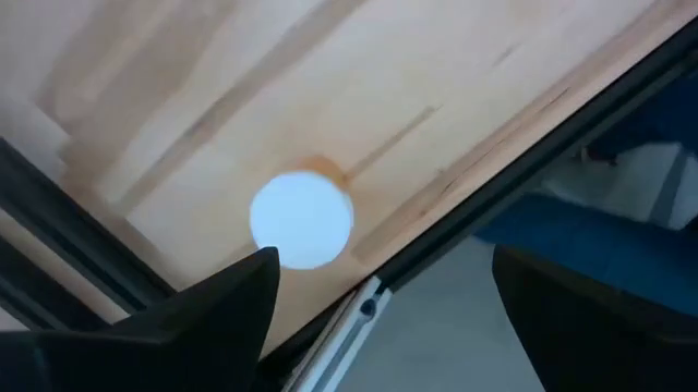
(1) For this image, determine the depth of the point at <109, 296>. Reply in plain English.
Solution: About 222 mm.
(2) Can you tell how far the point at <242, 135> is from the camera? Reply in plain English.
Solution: Approximately 214 mm.
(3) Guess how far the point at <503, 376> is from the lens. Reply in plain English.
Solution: About 260 mm from the camera.
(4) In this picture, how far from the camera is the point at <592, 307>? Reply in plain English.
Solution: Depth: 67 mm.
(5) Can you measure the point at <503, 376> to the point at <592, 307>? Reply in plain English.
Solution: Approximately 233 mm.
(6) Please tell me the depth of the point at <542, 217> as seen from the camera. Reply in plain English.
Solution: I'd say 223 mm.
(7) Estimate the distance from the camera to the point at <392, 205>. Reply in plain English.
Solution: 226 mm or so.
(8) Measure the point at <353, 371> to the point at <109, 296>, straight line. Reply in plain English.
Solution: Straight line: 170 mm.
